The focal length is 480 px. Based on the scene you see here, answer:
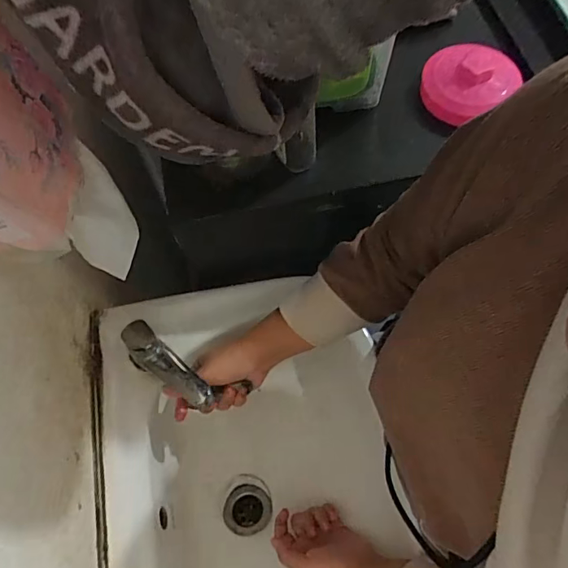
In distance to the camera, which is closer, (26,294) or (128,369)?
(26,294)

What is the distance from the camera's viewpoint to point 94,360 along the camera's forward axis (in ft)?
1.899

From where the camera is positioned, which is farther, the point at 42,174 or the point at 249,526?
the point at 249,526

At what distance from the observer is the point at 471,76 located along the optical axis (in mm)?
547

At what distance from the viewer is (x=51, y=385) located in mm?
460

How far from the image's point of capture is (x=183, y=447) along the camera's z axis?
652 millimetres

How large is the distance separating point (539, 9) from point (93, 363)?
0.640m

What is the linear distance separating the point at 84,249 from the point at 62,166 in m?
0.073

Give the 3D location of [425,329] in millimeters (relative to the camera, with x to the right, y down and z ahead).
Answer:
(106, 34, 361)

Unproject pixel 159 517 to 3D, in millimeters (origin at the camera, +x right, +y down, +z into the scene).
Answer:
(-142, 268, 552)

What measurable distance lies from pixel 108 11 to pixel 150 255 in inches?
14.30

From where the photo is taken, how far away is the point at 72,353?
0.519m

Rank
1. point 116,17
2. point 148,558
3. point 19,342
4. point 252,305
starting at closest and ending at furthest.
point 116,17 → point 19,342 → point 148,558 → point 252,305

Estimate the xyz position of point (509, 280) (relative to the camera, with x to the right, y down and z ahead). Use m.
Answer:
(0.139, -0.002, 0.298)

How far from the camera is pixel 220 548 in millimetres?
633

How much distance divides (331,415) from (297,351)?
16.0 cm

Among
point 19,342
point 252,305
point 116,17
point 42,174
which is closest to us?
point 116,17

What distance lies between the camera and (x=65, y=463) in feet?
1.492

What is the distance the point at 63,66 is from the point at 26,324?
0.242 metres

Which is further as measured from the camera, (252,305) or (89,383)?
(252,305)

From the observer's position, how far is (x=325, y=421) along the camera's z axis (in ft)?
2.236

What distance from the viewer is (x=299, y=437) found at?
0.683 meters

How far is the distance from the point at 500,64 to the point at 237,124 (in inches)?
14.87
